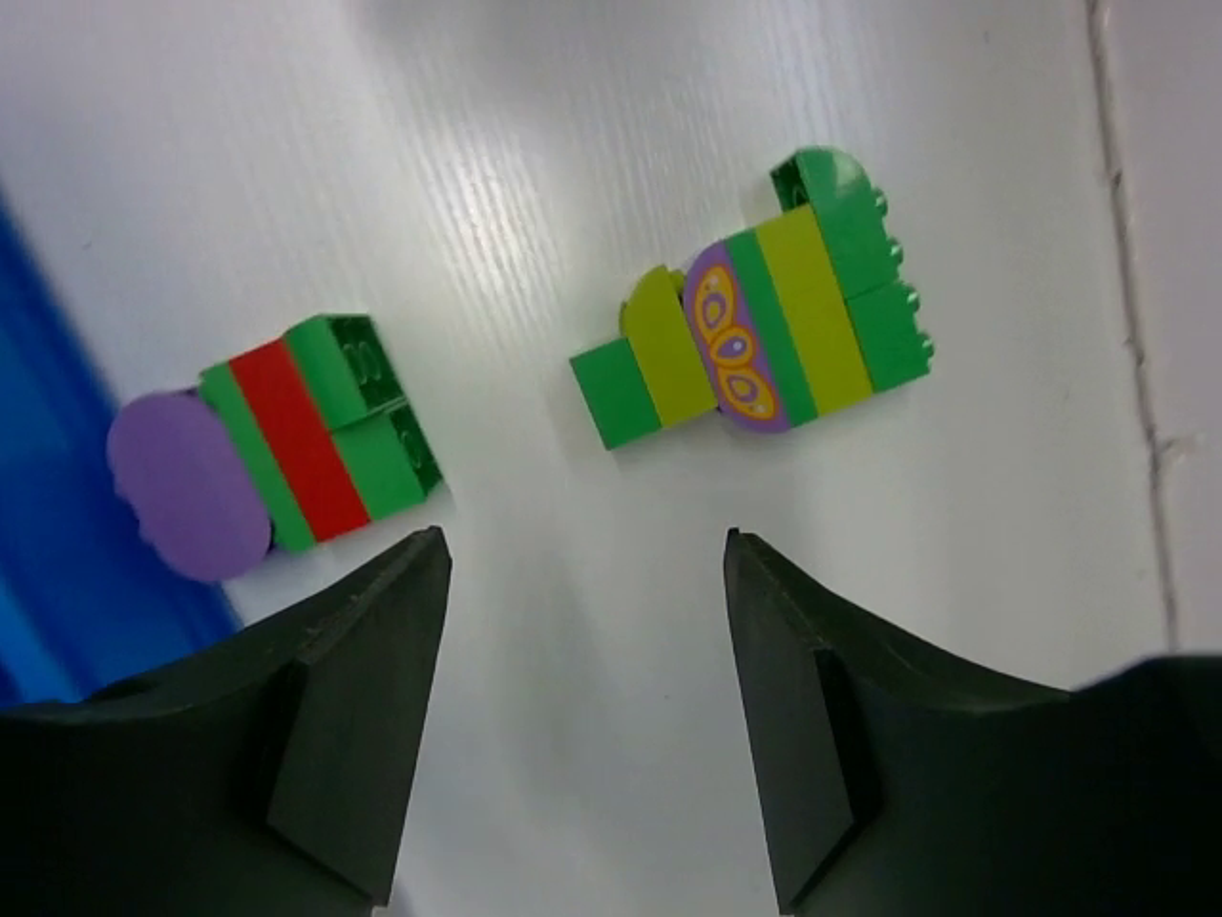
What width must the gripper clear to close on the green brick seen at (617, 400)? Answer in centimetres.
1.9 centimetres

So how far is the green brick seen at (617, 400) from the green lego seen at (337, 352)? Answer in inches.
3.3 inches

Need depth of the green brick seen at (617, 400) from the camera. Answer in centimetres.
23.4 centimetres

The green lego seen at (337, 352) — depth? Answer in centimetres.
21.1 centimetres

